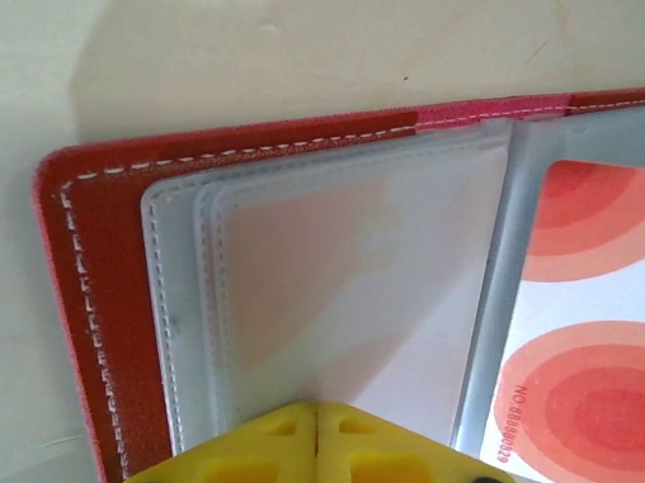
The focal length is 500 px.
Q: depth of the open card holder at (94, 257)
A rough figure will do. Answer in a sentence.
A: The camera sees the open card holder at (94, 257) at a depth of 6 cm.
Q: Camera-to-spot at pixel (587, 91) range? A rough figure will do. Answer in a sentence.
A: The photo places the spot at pixel (587, 91) at a depth of 11 cm.
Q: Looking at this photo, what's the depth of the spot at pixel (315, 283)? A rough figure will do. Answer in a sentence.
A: Judging by eye, the spot at pixel (315, 283) is 8 cm from the camera.
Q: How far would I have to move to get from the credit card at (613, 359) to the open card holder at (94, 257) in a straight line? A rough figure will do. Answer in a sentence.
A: The vector from the credit card at (613, 359) to the open card holder at (94, 257) has a length of 9 cm.
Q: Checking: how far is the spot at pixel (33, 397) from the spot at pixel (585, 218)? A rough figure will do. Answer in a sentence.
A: The Euclidean distance from the spot at pixel (33, 397) to the spot at pixel (585, 218) measures 10 cm.
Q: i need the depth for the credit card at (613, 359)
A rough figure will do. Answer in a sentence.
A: The z-distance from the camera to the credit card at (613, 359) is 10 cm.
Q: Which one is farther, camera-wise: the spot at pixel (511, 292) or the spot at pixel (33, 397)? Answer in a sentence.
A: Of the spot at pixel (511, 292) and the spot at pixel (33, 397), the camera is farther from the spot at pixel (511, 292).
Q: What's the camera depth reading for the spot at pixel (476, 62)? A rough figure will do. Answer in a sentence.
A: The distance from the camera to the spot at pixel (476, 62) comes out to 9 cm.
